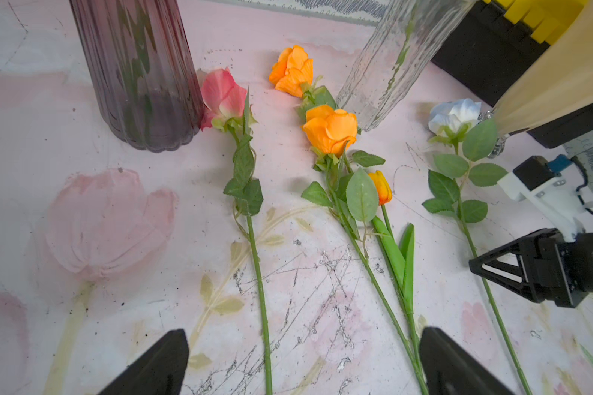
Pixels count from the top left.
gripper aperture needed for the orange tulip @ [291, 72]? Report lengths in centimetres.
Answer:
5.3
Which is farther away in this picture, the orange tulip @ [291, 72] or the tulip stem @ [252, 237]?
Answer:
orange tulip
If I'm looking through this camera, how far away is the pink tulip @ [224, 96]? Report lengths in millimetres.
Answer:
290
